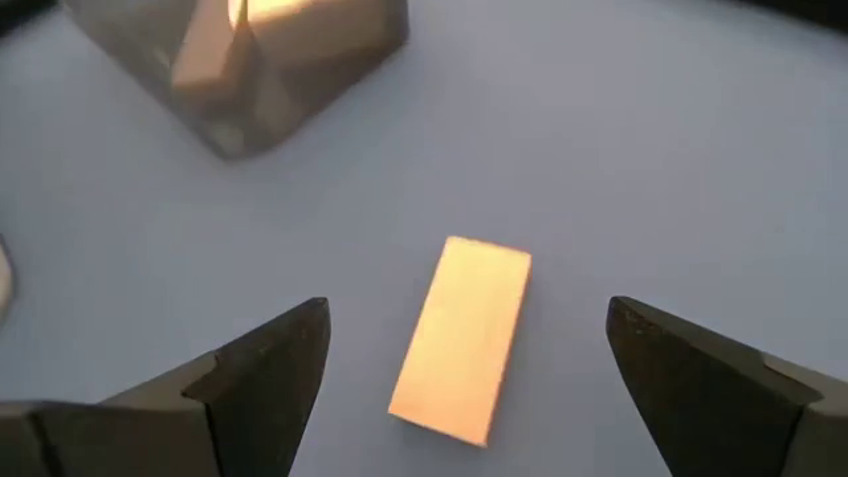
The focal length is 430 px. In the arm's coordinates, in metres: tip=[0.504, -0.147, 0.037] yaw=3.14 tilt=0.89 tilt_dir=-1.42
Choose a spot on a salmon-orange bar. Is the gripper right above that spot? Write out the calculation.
Salmon-orange bar: at (463, 339)
Where the gripper would land: (474, 341)
Offset right in the picture ≈ -0.003 m
Offset up in the picture ≈ 0.000 m
Picture right, in the arm's axes = (cos(yaw), sin(yaw)) = (cos(3.14), sin(3.14)) = (-1.000, 0.002)
Picture up, in the arm's axes = (-sin(yaw), cos(yaw)) = (-0.002, -1.000)
Move = offset right × picture right + offset up × picture up = -0.003 × (-1.000, 0.002) + 0.000 × (-0.002, -1.000) = (0.003, 0.000) m
Goal = tip + move = (0.504, -0.147) + (0.003, 0.000) = (0.507, -0.147) m
Length of the move = √(0.003² + 0.000²) = 0.003 m
Lined up (within 0.02 m)? 0.003 < 0.02, so yes
